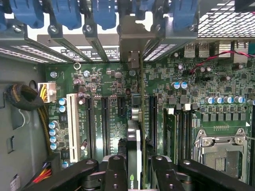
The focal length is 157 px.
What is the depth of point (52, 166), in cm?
18.5
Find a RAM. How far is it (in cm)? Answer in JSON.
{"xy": [170, 131], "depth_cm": 18.8}
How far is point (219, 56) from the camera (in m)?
0.178
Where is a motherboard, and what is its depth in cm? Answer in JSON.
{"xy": [111, 99], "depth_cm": 20.5}
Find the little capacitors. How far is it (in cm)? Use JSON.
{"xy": [53, 133], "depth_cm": 19.7}
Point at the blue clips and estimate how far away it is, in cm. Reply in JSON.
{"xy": [103, 14], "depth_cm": 8.0}
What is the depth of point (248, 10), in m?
0.078
